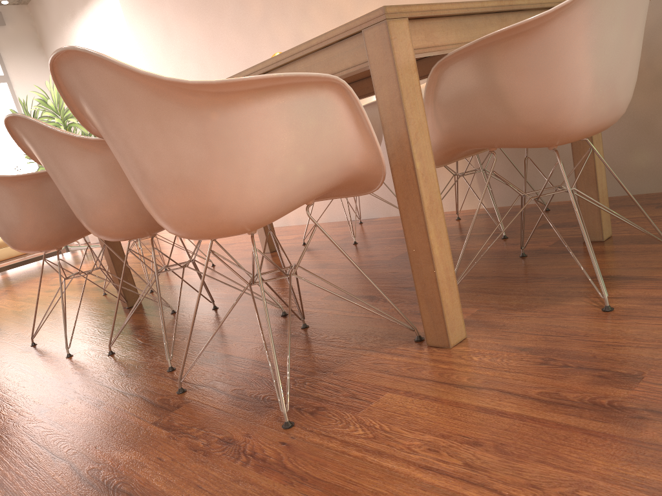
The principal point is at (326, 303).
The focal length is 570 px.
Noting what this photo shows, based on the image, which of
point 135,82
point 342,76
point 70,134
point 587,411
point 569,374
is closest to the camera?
point 587,411

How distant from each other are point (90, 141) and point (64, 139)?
93 mm

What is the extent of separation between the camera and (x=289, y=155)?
122 cm

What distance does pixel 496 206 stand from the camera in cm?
250

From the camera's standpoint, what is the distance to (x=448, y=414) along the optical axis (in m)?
1.14

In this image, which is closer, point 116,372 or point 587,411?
point 587,411

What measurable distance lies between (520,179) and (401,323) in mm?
1827

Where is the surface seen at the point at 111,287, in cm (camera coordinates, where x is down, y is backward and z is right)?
(-11, -374, -141)

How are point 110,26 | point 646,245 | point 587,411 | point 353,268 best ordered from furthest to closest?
point 110,26, point 353,268, point 646,245, point 587,411

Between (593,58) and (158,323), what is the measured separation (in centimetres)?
188

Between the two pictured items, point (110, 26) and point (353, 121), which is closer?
point (353, 121)

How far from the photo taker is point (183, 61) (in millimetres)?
4763

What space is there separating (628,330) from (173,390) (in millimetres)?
1194

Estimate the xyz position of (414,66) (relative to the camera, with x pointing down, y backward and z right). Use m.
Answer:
(-0.54, -1.31, 0.20)

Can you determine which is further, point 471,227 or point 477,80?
point 471,227

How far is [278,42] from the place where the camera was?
390cm

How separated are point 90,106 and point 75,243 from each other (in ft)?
25.4

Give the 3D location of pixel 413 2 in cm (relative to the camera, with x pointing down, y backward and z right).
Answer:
(-162, -308, 47)

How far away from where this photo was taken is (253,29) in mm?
4036

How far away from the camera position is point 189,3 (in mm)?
4433

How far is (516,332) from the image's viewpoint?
4.75 feet

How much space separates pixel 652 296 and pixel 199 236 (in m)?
1.14

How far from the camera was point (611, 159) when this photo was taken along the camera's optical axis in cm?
264
